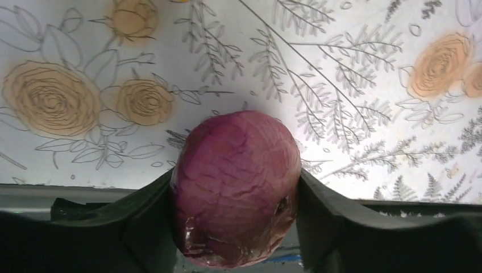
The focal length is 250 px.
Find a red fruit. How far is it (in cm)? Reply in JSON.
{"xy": [235, 178], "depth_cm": 9.9}
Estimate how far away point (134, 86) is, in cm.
11.8
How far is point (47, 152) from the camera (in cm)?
12.8
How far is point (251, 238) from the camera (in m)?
0.103
